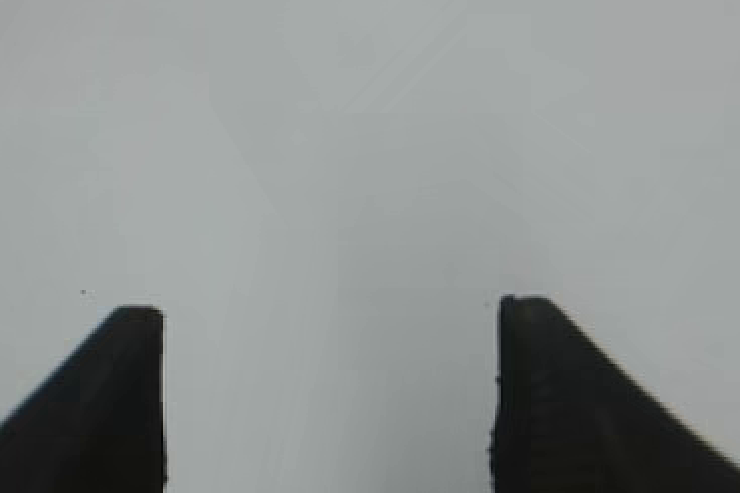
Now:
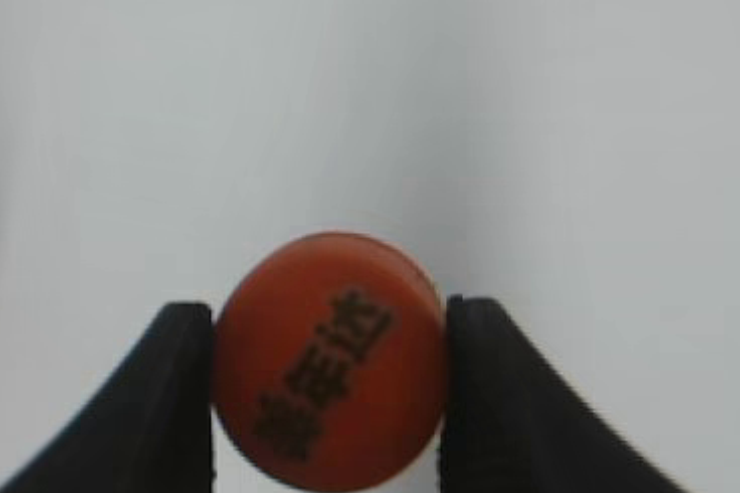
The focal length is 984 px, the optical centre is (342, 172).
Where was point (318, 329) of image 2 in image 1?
moved
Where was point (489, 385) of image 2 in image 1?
on the gripper
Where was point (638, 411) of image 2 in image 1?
[636, 139]
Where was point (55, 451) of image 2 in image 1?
on the gripper
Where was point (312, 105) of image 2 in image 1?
out of view
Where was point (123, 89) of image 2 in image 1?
out of view
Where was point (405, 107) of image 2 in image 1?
out of view
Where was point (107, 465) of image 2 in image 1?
on the gripper
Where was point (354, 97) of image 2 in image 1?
out of view
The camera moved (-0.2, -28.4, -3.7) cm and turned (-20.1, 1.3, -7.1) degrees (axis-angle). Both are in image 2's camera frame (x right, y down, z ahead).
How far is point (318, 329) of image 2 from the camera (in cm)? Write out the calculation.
Same point in image 1: it moved, so can't triangulate
Depth ≈ 11.4 cm
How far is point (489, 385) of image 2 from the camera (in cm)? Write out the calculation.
Same point in image 1: it moves with the camera, so can't triangulate
Depth ≈ 9.6 cm
